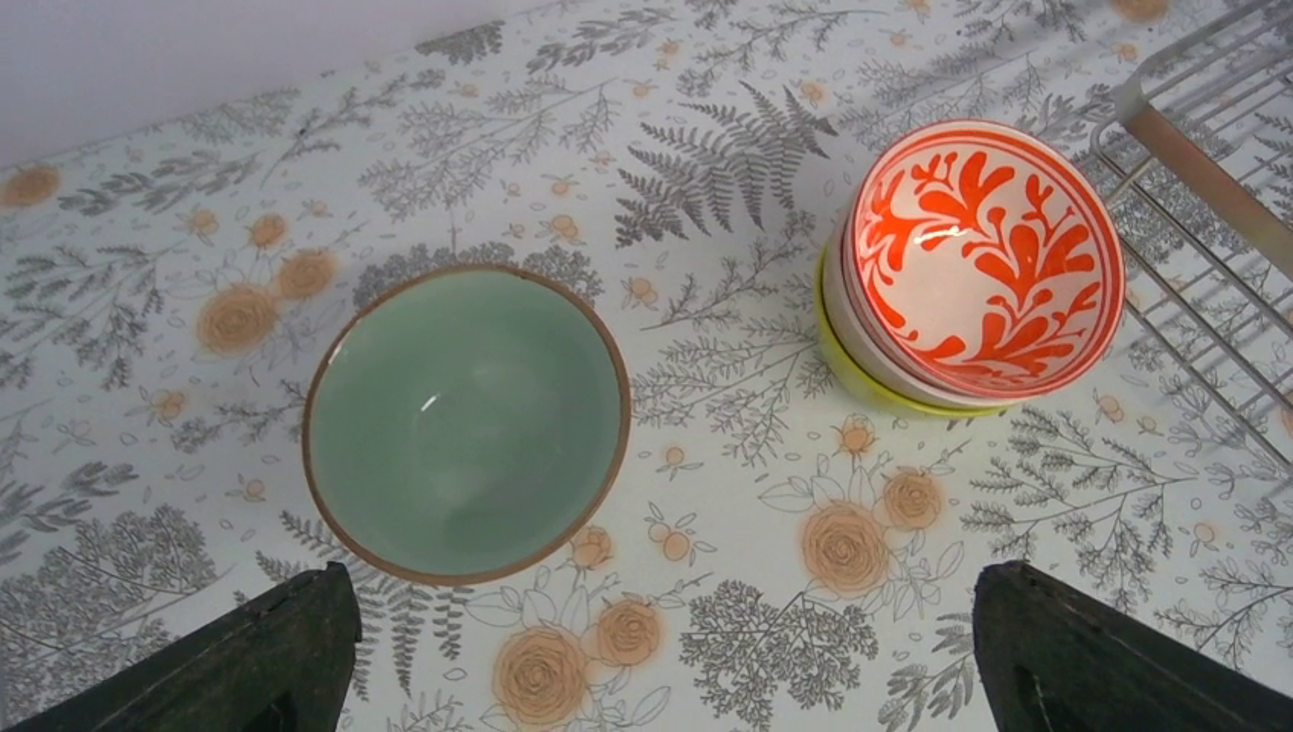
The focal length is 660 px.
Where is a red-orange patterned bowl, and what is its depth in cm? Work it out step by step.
Location: (985, 237)
Endpoints: (988, 122), (988, 397)
Span in the image = 397 - 122 = 275 px
Actual span ~ 11.4 cm
Depth = focal length * actual span / span in the image = 660 * 11.4 / 275 = 27.4 cm
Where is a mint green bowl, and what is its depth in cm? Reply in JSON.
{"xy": [464, 438], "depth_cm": 27.8}
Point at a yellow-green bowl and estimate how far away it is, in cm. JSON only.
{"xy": [859, 385], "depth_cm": 29.8}
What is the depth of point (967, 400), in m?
0.258
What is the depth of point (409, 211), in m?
0.371
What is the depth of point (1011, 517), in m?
0.310
